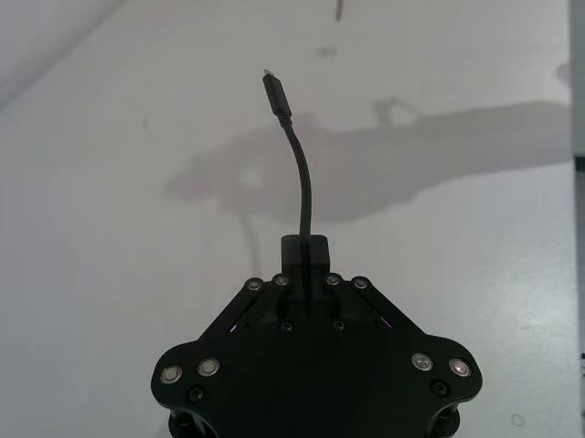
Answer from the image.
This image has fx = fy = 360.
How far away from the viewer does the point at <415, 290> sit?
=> ~8.5 in
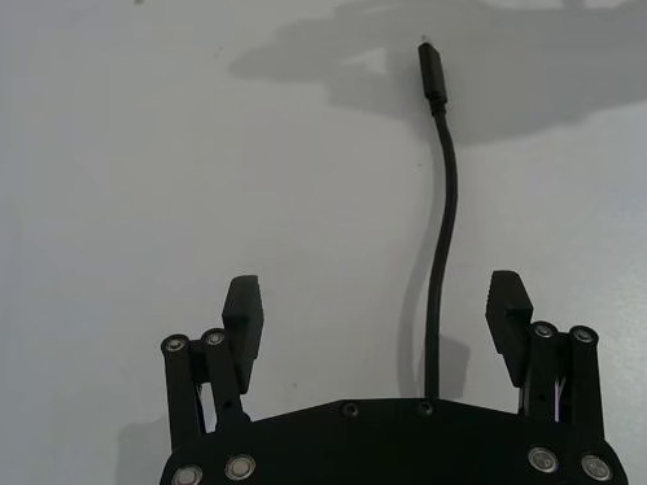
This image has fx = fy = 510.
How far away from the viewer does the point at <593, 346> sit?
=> ~5.4 in
